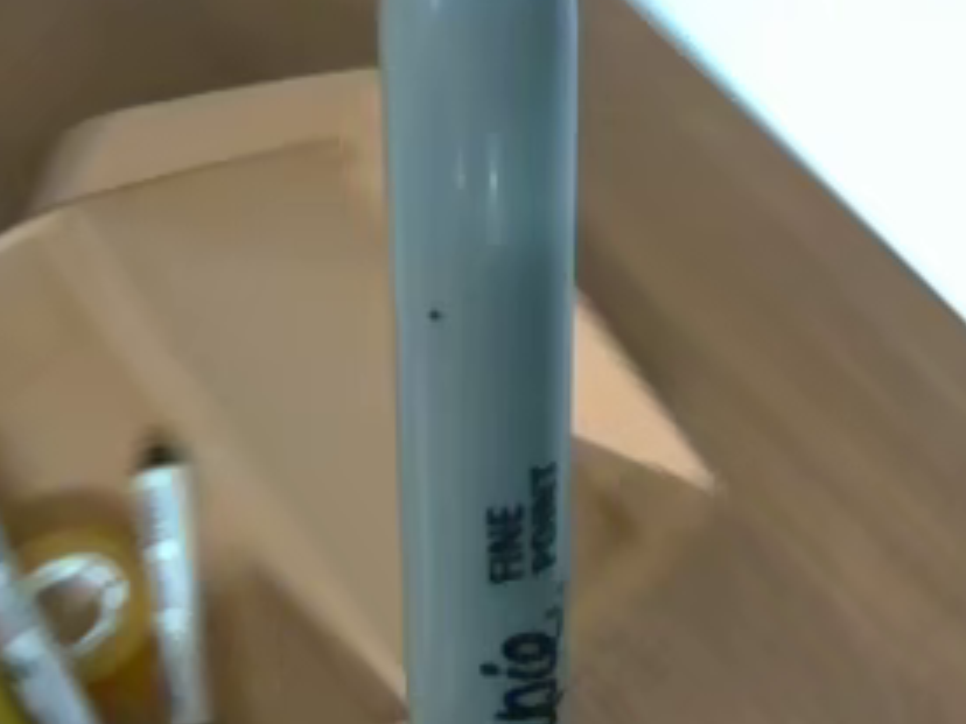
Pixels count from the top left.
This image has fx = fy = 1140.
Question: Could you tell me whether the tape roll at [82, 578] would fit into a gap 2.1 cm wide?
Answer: no

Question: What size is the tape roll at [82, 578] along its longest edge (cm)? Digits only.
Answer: 5.3

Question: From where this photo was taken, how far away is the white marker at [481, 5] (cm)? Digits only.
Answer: 6.5

